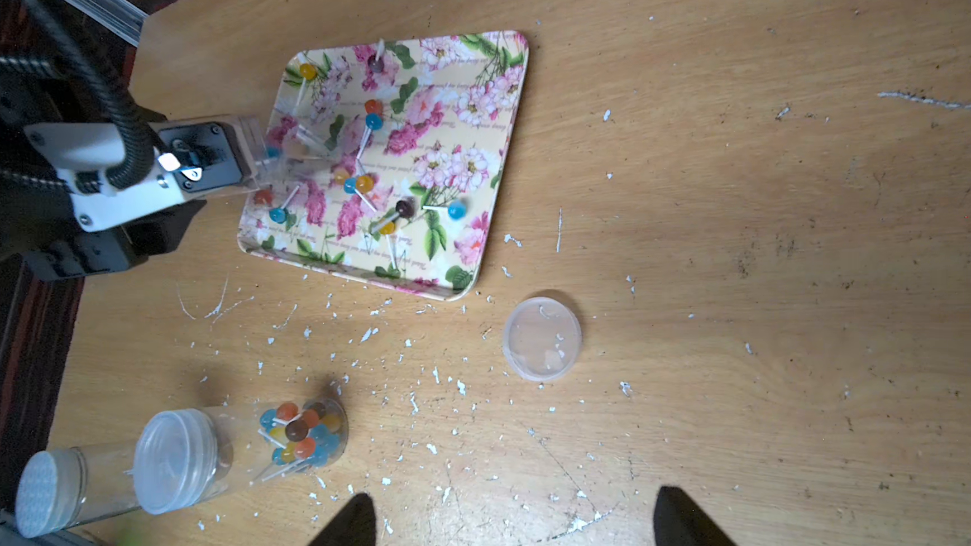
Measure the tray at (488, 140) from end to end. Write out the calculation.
Real span ≈ 21.6 cm
Endpoints: (351, 279), (409, 39)
Span in pixels = sqrt((409 - 351)^2 + (279 - 39)^2) = 247 px
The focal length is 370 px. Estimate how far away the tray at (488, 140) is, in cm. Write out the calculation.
Distance from the camera = focal length * real span / span in pixels = 370 * 21.6 / 247 = 32.4 cm
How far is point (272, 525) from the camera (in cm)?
33.8
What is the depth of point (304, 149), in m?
0.398
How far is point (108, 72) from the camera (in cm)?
14.9
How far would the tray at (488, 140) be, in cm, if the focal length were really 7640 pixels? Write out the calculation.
Distance from the camera = focal length * real span / span in pixels = 7640 * 21.6 / 247 = 668.1 cm
